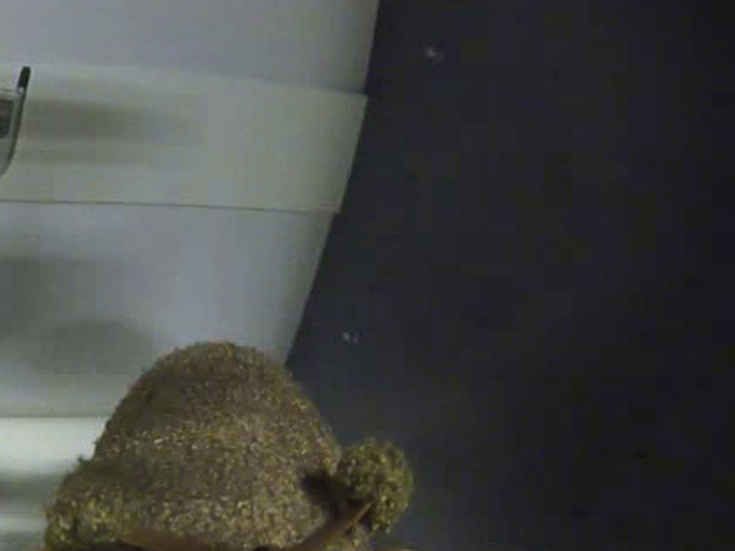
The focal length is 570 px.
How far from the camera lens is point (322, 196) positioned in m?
0.299

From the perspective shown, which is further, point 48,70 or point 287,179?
point 287,179

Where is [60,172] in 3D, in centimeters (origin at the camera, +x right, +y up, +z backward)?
(-13.4, 5.6, -22.6)

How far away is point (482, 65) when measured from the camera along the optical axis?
206 mm

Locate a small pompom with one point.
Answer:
(373,481)

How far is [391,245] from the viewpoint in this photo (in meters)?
0.263

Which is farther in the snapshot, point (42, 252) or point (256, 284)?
point (256, 284)

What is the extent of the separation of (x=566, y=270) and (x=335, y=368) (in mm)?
155

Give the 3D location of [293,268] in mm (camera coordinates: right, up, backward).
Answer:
(-41, 4, -315)

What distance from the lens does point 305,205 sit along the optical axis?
29.7 cm

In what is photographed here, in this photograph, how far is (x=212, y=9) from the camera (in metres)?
0.224

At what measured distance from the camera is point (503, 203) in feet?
0.672

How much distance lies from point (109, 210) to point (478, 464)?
0.207m

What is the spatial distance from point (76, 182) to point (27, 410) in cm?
16.6

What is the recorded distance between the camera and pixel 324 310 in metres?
0.312

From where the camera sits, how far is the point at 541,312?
190mm

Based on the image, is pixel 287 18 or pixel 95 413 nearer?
pixel 287 18

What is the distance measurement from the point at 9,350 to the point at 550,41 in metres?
0.304
